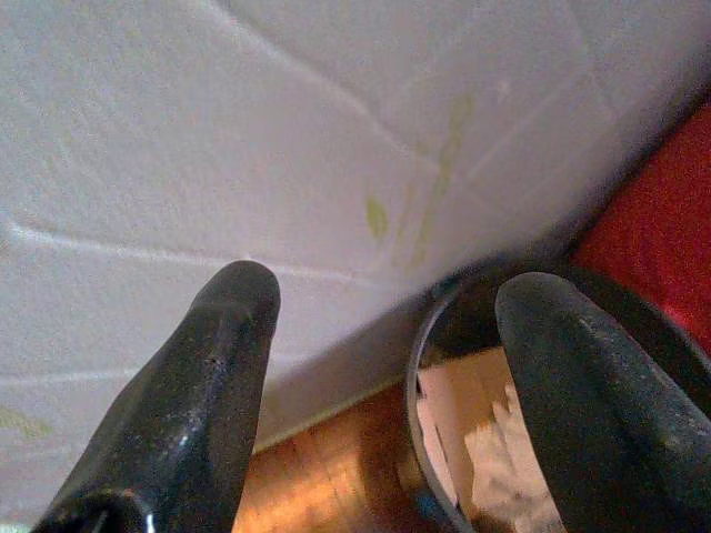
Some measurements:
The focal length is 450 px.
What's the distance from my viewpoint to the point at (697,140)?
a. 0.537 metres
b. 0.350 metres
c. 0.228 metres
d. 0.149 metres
b
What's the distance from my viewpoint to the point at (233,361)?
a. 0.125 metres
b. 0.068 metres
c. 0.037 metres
b
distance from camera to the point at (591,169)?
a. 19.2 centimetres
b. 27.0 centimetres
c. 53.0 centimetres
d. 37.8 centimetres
d
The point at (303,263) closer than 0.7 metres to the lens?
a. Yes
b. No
a
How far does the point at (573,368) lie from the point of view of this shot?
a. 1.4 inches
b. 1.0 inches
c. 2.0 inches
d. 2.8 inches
d
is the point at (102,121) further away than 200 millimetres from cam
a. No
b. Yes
a
